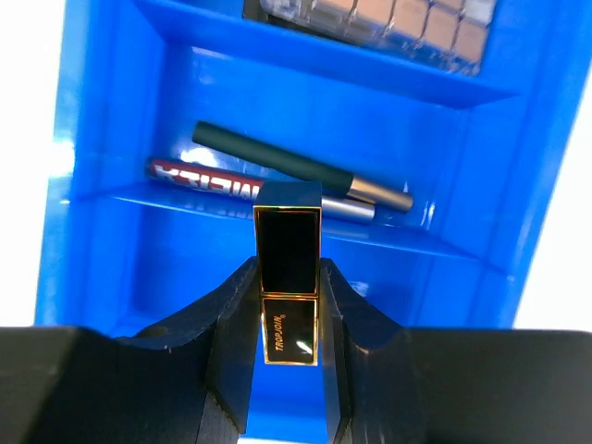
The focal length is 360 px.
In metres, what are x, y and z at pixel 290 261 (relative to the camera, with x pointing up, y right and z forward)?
(-0.015, -0.005, 0.133)

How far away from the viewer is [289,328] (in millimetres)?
144

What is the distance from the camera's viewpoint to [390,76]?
18.5 cm

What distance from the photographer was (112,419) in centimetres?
4.1

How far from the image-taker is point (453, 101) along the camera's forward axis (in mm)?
205

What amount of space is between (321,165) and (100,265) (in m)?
0.12

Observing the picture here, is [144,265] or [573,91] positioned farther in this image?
[144,265]

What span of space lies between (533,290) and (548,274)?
0.02m

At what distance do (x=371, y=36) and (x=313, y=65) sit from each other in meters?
0.03

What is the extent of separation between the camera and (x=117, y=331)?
198mm

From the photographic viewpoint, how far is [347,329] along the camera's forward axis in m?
0.08

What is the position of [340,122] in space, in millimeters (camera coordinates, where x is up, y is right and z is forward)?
(58, 22, 218)

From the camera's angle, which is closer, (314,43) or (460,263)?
(314,43)

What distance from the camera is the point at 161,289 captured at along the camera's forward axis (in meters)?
0.22

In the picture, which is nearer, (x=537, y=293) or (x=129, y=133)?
(x=129, y=133)

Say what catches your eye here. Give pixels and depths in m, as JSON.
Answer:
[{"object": "black-gold lipstick", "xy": [288, 239], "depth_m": 0.129}, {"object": "tan palette", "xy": [388, 14], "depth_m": 0.184}, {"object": "blue bin", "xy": [102, 140], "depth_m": 0.145}]

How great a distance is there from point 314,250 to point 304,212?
1.6 cm

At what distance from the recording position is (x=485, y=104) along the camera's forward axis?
0.649ft
